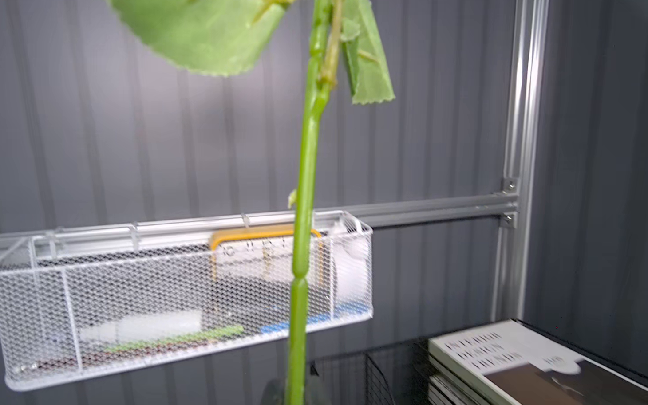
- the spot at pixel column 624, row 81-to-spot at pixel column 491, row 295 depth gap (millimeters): 155
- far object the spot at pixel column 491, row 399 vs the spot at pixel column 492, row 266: spot at pixel column 492, row 266
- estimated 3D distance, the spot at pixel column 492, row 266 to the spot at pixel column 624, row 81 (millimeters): 325
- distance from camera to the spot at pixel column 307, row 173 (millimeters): 88
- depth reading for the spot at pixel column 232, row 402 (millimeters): 440
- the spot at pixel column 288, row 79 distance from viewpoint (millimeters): 429
